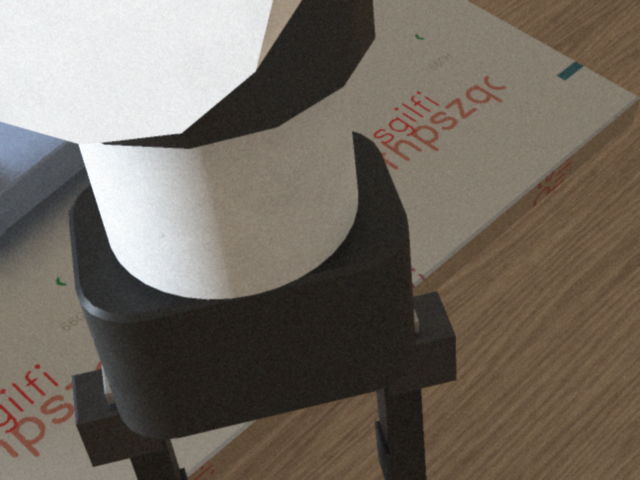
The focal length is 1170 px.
At what distance from the camera does the surface at [67, 269] appear?

It's about 79.6 centimeters away.

Guess how far the surface at [2, 126] is from the lens.

88.4 centimeters or so.

Under 200 centimeters from the camera, the surface at [8, 137]?

yes

What depth does the camera see the surface at [590, 39] at?

I'd estimate 226.9 centimeters.

